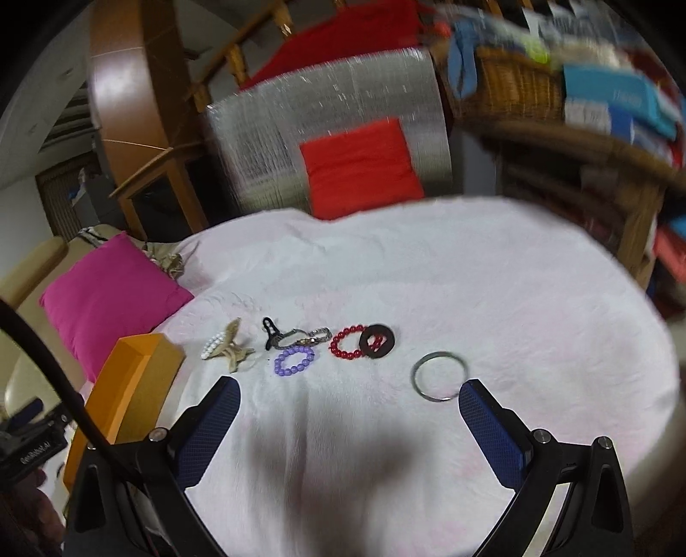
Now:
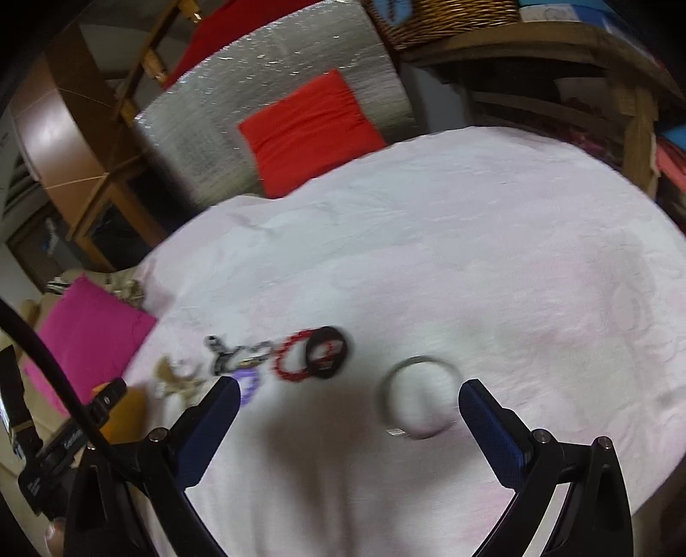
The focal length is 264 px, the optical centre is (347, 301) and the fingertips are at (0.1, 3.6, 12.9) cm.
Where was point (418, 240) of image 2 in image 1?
[447, 281]
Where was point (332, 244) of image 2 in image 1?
[379, 270]
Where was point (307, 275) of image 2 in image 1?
[360, 289]
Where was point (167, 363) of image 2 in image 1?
[233, 328]
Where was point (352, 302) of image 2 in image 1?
[395, 313]
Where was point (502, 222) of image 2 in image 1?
[508, 280]
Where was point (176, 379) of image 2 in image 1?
[234, 343]
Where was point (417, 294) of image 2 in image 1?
[444, 316]
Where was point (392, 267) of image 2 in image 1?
[427, 295]
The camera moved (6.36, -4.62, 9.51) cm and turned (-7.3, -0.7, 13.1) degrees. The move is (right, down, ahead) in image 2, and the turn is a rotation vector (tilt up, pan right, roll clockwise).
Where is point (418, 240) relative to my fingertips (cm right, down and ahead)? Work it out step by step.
Match in image 1: (447, 281)
Lens distortion: too large to triangulate
Depth by eye ≈ 27.6 cm
Right of the camera ≈ 7.8 cm
Down from the camera ≈ -6.8 cm
Offset = (right, down, depth) - fingertips = (7.8, -6.8, 27.6) - (0.1, 3.6, 12.9) = (7.7, -10.4, 14.7) cm
Would closing now pinch that exact spot? no
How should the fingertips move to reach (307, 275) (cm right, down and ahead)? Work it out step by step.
Match in image 1: (360, 289)
Lens distortion: small
Corrected for the turn = (360, 289) rotated by (7.3, 0.7, -13.1) degrees = (356, 252)
Parallax in x = 356 - 307 = 49 px
Pixels from centre = 356 - 347 = 9 px
Depth = (focal length · move right - pixels from centre · move ahead) / parallax = (264 · 6.36 - 9 · 9.51) / 49 = (1679.04 - 85.59) / 49 = 1593.45 / 49 = 32.5 cm
Right of the camera = (x - centre x) · depth / focal length = (307 - 347) · 32.5 / 264 = -4.9 cm
Down from the camera = (y - centre y) · depth / focal length = (275 - 301) · 32.5 / 264 = -3.2 cm
Offset = (right, down, depth) - fingertips = (-4.9, -3.2, 32.5) - (0.1, 3.6, 12.9) = (-5.0, -6.8, 19.6) cm
Would closing now pinch that exact spot? no
